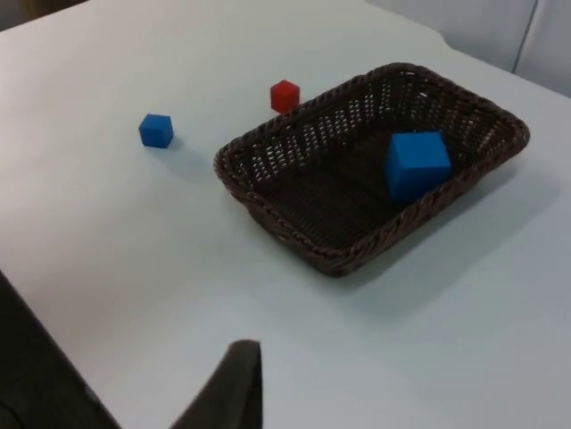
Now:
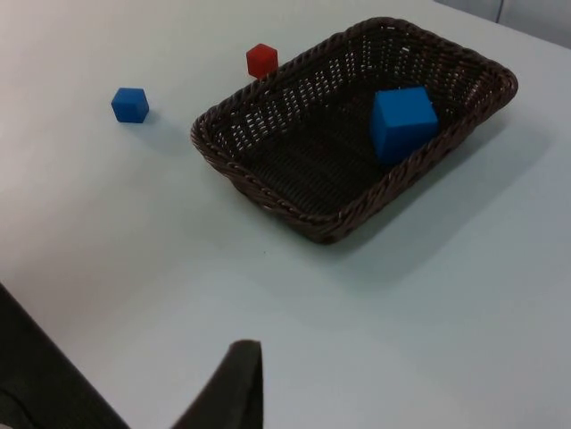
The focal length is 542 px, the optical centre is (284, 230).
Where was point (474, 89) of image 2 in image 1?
[487, 137]
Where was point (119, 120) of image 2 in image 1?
[144, 144]
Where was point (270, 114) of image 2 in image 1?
[290, 148]
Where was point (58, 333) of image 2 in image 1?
[73, 346]
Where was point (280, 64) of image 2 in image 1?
[302, 101]
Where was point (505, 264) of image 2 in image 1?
[509, 309]
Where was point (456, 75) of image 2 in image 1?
[470, 122]
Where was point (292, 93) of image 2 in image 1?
[312, 129]
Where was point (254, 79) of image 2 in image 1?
[277, 113]
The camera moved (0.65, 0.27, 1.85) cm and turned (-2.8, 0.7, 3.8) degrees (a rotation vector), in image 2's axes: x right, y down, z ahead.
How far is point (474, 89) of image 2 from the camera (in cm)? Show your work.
In image 1: (487, 137)
Lens distortion: small
Without the rotation = (487, 137) rotated by (2.8, -0.7, -3.8) degrees = (474, 97)
Disparity in y = 97 - 89 = 8 px, too small to triangulate
Depth by eye ≈ 56.7 cm
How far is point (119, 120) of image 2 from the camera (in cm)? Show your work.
In image 1: (144, 144)
Lens distortion: small
Without the rotation = (144, 144) rotated by (2.8, -0.7, -3.8) degrees = (129, 126)
Disparity in x = 129 - 119 = 10 px
Pixels from centre = 129 - 284 = -155 px
Depth = (focal length · move right - pixels from centre · move ahead) / disparity = (542 · 0.65 - (-155) · 1.85) / 10 = (352.3 - (-286.75)) / 10 = 639.05 / 10 = 63.9 cm
